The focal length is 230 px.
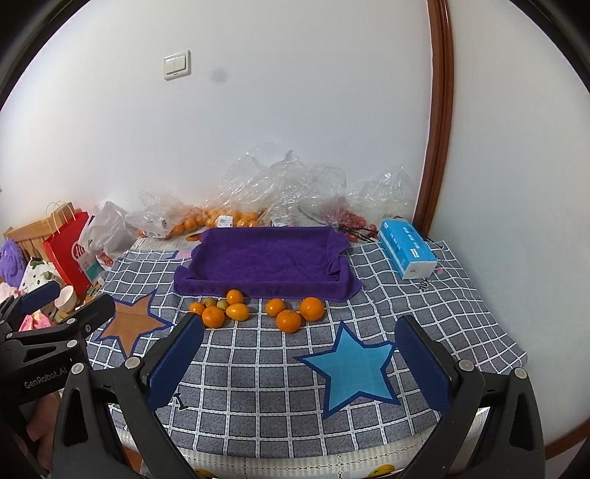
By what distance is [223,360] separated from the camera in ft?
1.030

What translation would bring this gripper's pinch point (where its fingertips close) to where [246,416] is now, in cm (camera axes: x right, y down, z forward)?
(-7.4, 19.3, 11.9)

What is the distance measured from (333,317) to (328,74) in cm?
61.4

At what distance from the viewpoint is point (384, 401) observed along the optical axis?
0.860ft

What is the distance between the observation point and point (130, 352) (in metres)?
0.296

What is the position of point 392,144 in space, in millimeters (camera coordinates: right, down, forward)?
(290, -331, 609)

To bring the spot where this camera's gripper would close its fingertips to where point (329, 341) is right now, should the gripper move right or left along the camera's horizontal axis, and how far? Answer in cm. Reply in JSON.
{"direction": "right", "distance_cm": 4.9}

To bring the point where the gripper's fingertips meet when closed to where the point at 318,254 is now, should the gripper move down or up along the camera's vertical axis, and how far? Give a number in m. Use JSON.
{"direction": "up", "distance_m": 0.029}

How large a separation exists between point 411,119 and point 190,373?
84.0cm

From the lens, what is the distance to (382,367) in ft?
0.999

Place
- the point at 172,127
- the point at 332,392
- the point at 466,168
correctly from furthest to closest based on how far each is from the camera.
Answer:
the point at 172,127 > the point at 466,168 > the point at 332,392

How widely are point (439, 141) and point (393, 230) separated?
0.371m

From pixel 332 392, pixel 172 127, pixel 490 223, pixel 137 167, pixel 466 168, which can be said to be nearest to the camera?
pixel 332 392

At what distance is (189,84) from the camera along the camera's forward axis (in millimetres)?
464

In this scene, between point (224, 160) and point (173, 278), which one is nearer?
point (173, 278)

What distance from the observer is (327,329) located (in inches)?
14.62

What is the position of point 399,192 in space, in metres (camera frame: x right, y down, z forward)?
(0.284, -0.166, 0.585)

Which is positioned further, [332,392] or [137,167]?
[137,167]

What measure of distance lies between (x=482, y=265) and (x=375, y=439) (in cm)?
49.7

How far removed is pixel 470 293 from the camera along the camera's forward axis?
0.437 metres

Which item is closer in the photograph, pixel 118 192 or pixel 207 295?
pixel 207 295

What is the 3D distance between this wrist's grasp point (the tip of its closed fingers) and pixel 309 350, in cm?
24.7

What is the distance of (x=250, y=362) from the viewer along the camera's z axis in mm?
315

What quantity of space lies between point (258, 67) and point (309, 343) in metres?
0.677

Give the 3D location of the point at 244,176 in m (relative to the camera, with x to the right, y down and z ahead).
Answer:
(-0.153, -0.207, 0.592)

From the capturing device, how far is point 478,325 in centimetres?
35.2

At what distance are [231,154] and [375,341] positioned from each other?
60.8cm
